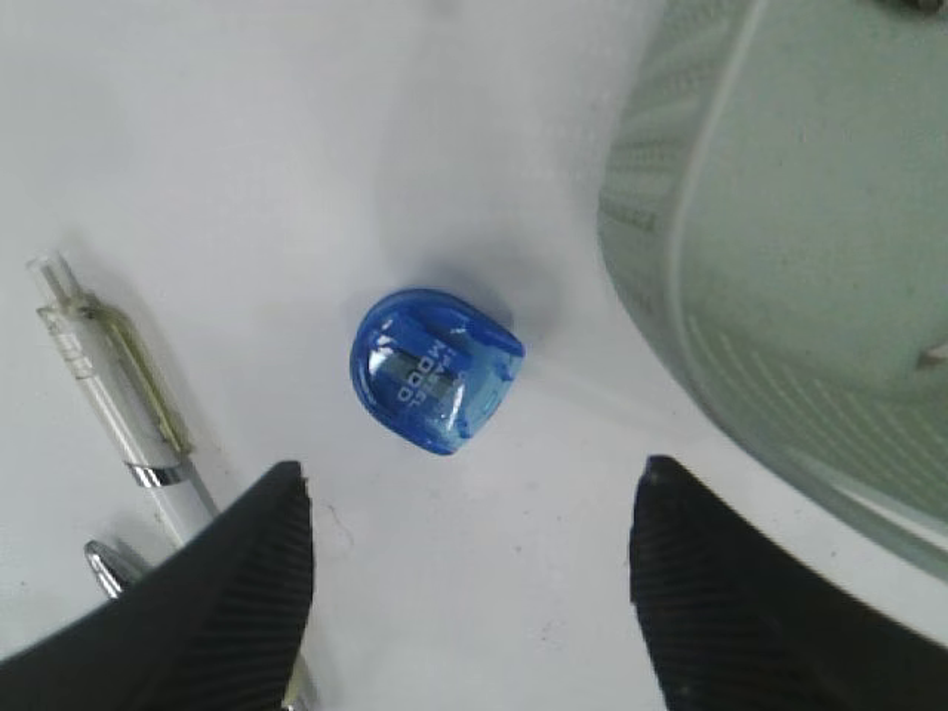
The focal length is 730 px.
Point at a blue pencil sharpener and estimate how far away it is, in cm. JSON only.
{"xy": [433, 363], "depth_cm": 17.8}
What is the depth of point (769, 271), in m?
0.193
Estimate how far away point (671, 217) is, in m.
0.187
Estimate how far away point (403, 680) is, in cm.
21.6
